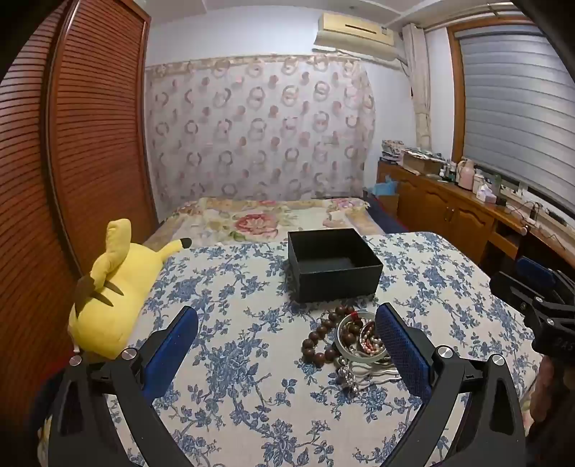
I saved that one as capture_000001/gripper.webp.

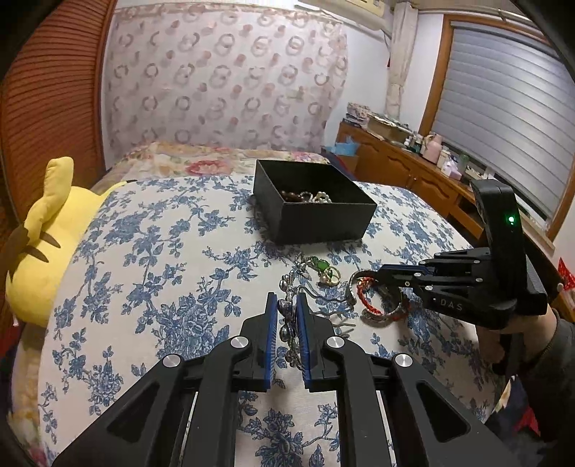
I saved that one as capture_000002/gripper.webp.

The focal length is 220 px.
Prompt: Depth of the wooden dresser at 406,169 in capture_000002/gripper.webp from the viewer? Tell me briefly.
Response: Around 55.8 in.

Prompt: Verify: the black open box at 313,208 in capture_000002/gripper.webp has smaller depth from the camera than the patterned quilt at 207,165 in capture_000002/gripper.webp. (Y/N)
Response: Y.

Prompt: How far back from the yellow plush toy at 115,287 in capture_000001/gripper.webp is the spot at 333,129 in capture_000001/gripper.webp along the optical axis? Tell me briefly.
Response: Roughly 59.6 in.

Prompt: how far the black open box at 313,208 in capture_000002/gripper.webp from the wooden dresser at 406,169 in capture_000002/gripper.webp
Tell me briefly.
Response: About 61.5 in, straight-line.

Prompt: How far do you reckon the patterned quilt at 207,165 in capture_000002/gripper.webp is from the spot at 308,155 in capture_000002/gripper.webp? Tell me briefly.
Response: That's roughly 28.6 in.

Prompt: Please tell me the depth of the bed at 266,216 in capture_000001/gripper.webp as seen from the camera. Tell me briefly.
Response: Depth: 53.0 in.

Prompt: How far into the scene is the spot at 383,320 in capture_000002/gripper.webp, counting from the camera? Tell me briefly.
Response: Estimated at 7.7 in.

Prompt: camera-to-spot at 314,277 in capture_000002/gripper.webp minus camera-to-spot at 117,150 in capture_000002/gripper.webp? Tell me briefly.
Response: That's about -51.0 in.

